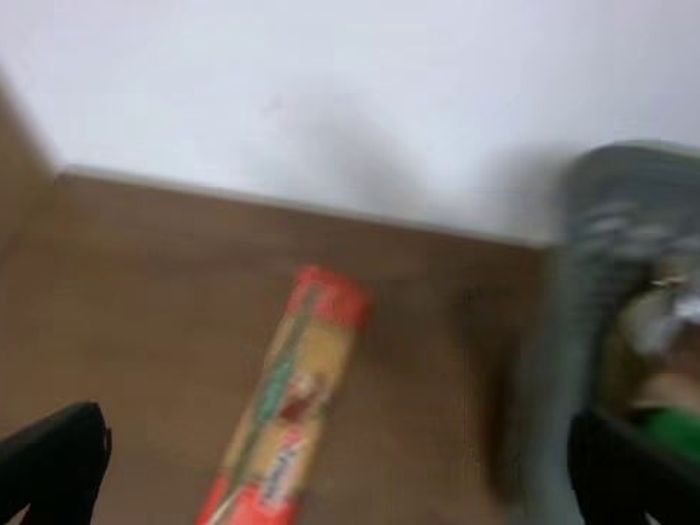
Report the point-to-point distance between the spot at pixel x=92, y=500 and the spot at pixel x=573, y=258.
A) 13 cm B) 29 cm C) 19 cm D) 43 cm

B) 29 cm

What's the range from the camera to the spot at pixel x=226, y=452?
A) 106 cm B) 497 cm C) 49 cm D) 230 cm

C) 49 cm

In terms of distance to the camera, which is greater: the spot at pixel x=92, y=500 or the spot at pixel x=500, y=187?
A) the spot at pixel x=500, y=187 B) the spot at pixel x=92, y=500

A) the spot at pixel x=500, y=187

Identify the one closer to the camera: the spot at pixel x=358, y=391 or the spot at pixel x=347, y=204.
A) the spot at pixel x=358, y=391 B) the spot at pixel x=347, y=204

A) the spot at pixel x=358, y=391

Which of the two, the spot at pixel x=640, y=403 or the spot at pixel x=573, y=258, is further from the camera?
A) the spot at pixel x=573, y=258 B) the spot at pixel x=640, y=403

B) the spot at pixel x=640, y=403

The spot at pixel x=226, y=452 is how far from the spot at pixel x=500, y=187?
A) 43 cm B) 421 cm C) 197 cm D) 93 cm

A) 43 cm

